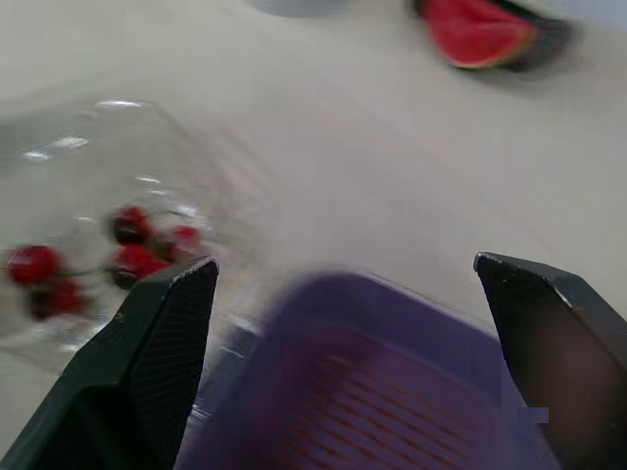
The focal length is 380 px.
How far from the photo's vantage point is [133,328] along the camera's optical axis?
0.063 meters

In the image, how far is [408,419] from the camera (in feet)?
0.692

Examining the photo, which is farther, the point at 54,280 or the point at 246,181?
the point at 246,181

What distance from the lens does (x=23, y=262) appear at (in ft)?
0.822

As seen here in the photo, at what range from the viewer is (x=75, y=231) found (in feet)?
0.968

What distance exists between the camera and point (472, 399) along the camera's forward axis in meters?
0.202

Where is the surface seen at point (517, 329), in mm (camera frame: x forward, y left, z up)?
(82, -44, -20)

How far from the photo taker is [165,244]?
0.278 m

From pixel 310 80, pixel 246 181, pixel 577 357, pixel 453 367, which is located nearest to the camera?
pixel 577 357

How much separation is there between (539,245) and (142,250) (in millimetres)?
297

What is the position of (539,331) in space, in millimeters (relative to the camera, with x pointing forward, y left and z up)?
(74, -44, -19)

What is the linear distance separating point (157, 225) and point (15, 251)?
91 millimetres

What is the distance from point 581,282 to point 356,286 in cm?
12.5

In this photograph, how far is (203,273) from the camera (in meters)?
0.090

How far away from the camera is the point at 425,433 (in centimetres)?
20.8

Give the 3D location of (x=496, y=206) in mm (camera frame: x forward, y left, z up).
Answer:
(318, -151, 25)

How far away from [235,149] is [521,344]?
31.4 centimetres

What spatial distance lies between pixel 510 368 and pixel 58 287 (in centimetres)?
27.0

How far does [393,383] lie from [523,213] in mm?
190

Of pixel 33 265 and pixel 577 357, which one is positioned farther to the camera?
pixel 33 265

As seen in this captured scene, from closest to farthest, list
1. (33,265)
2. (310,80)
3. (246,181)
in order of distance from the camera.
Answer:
(33,265) → (246,181) → (310,80)

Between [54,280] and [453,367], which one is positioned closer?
[453,367]

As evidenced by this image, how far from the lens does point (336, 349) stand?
8.96 inches
